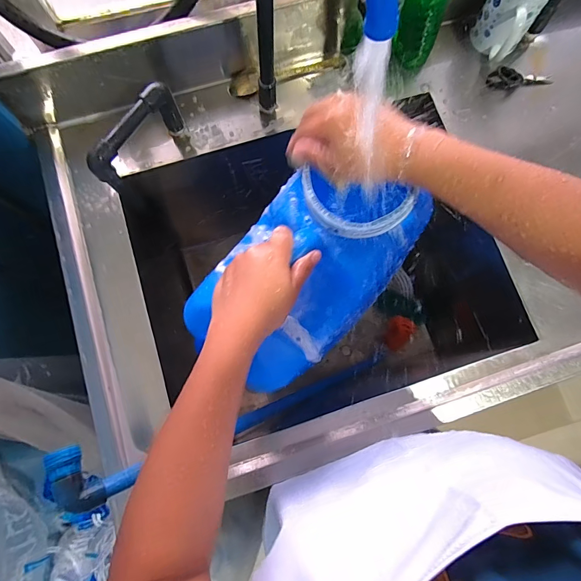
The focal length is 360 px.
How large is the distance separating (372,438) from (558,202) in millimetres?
350

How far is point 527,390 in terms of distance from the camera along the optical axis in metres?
0.50

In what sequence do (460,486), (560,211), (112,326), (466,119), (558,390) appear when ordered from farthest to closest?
(558,390) → (466,119) → (112,326) → (560,211) → (460,486)

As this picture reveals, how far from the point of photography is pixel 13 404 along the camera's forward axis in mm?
469

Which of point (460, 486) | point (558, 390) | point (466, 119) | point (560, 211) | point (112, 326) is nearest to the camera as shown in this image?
point (460, 486)

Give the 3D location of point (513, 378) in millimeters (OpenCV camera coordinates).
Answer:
(309, 123, 494)

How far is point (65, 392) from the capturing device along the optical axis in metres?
0.55

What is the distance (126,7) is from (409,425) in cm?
77.3

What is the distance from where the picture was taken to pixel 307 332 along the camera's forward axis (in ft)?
1.38

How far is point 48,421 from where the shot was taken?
49.8 cm

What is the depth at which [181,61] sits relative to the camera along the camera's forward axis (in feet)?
1.88

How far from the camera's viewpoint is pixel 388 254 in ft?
1.33

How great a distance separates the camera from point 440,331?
809 millimetres

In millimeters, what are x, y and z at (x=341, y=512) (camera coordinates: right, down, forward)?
(40, 173, 279)

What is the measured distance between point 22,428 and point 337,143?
0.54 meters

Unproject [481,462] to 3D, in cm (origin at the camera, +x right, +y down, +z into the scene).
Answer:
(13.4, 12.1, 25.0)

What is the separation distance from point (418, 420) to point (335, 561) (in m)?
0.31

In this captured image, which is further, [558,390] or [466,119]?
[558,390]

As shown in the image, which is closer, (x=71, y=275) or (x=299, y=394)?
(x=71, y=275)

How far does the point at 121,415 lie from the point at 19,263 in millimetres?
387

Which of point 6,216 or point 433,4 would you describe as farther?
point 6,216

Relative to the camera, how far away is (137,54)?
554 millimetres

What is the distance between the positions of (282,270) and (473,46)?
0.57 metres
